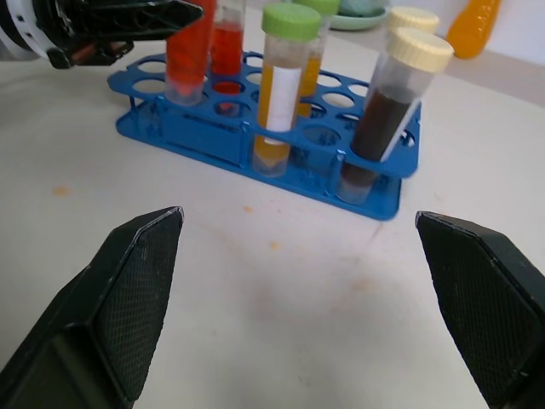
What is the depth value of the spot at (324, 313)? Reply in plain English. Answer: The distance between the lens and the spot at (324, 313) is 194 millimeters.
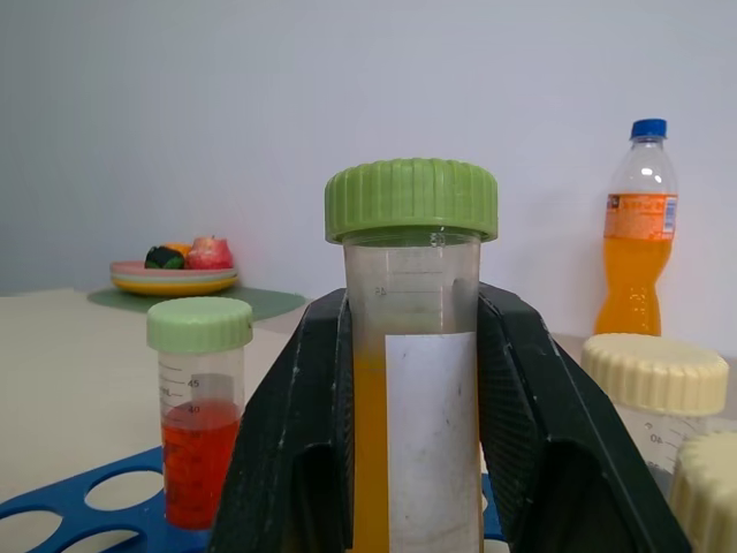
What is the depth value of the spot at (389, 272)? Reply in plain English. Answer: The distance between the lens and the spot at (389, 272) is 83 millimeters.
